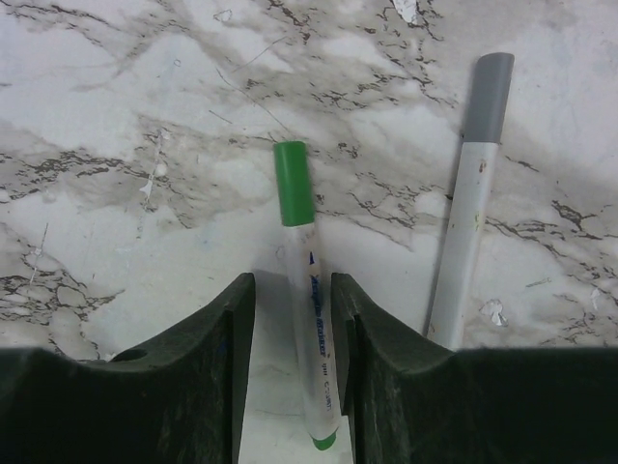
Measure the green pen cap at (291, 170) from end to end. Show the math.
Real span ≈ 3.0 cm
Opposite edges: (288, 141), (299, 224)
Span in the image = √((299 - 288)² + (224 - 141)²) = 84 px
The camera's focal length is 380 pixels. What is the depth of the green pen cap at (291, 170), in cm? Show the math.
Depth = focal length × real span / span in the image = 380 × 3.0 / 84 = 13.6 cm
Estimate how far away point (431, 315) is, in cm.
15.3
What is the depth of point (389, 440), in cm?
6.5
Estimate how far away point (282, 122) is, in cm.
14.3
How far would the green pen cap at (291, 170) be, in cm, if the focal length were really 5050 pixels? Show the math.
Depth = focal length × real span / span in the image = 5050 × 3.0 / 84 = 180.4 cm
